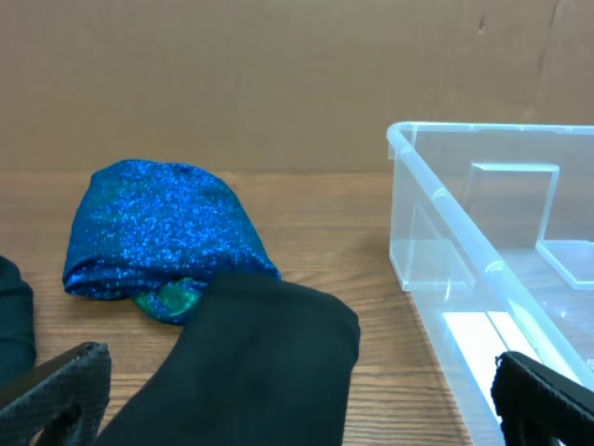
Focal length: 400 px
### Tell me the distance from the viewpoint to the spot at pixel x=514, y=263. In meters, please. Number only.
0.424

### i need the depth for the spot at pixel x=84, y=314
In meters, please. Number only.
0.345

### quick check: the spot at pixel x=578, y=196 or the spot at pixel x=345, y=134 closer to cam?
spot at pixel x=578, y=196

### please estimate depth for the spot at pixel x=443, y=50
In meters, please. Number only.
0.552

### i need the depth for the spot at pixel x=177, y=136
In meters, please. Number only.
0.591

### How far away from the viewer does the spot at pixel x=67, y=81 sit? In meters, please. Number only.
0.546

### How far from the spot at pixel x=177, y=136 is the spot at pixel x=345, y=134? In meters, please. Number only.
0.249

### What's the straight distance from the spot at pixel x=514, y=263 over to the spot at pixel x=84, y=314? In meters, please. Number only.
0.423

